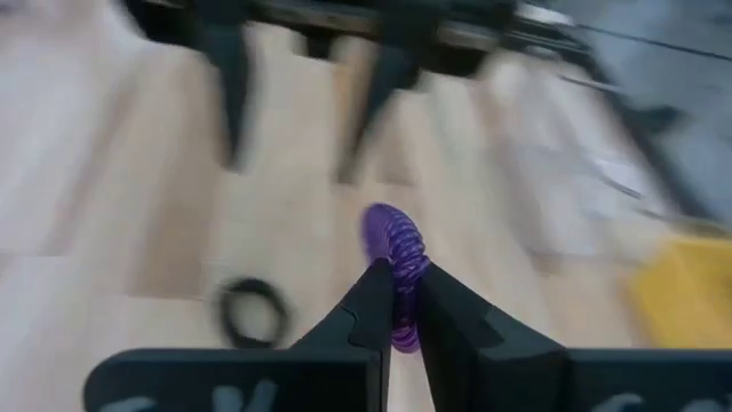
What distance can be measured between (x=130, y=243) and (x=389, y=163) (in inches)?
8.56

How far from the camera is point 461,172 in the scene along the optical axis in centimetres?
36.7

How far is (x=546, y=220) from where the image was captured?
0.355 meters

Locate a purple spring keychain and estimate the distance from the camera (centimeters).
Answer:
(395, 254), 10.2 centimeters

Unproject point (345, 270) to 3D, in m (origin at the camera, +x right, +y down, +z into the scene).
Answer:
(-0.015, 0.046, 0.275)

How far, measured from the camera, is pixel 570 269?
32.6 centimetres

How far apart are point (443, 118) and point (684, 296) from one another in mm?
263

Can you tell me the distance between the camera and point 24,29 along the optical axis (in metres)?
0.339

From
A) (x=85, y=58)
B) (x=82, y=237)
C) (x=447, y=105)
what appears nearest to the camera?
(x=82, y=237)

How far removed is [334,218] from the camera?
0.983 ft

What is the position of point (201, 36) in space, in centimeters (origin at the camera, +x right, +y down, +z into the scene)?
(-6.8, -7.1, 15.2)

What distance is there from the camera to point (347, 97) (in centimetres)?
39.2

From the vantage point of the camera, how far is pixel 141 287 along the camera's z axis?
0.234 m

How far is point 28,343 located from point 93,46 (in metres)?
0.278

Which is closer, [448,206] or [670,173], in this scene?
[448,206]

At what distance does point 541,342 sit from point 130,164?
1.021 ft

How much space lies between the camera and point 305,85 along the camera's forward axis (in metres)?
0.388

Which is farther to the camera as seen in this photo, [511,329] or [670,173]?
[670,173]
